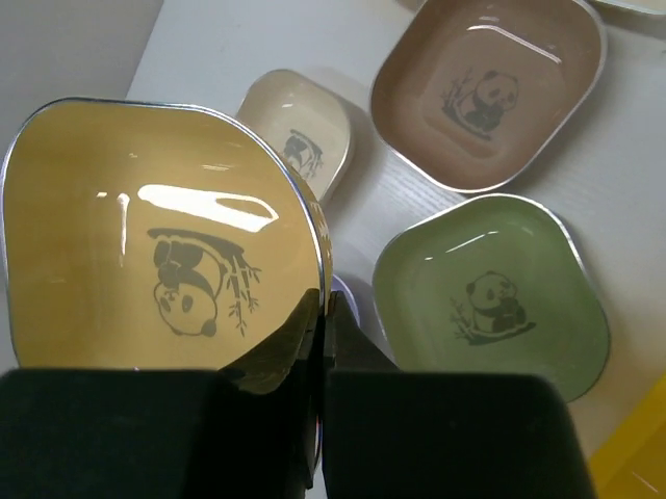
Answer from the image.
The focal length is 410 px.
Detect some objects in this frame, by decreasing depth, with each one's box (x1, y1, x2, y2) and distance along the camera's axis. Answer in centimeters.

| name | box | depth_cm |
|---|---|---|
| beige panda bowl | [236, 70, 353, 204] | 40.4 |
| brown panda bowl | [370, 0, 607, 193] | 32.0 |
| green panda bowl | [373, 194, 610, 401] | 30.6 |
| yellow plastic container | [590, 376, 666, 499] | 25.4 |

